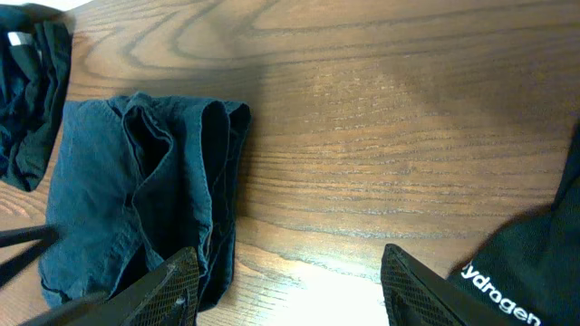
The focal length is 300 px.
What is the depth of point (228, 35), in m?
0.314
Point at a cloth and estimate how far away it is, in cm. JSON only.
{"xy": [141, 195], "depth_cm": 22.4}
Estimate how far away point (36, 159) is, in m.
0.453
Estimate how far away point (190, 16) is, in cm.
34.5
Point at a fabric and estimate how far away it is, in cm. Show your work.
Location: (34, 63)
Endpoints: (35, 24), (35, 187)
Span in pixels = 187 − 24 = 163 px
Real span ≈ 25.6 cm
Depth = focal length × real span / span in pixels = 300 × 25.6 / 163 = 47.1 cm
